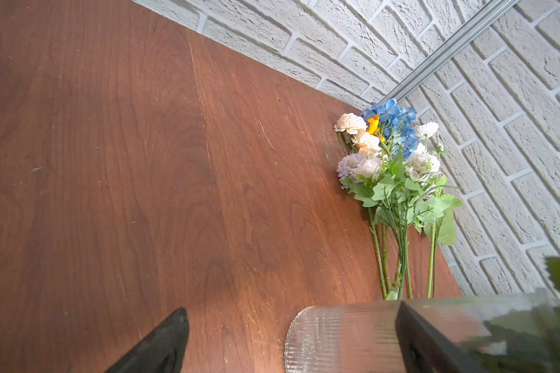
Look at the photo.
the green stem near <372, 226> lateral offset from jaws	Right: 153 mm.
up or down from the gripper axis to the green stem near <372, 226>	Down.
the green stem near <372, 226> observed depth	410 mm.
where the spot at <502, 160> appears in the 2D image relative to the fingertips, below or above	Above.
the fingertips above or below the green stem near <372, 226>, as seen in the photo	Below.
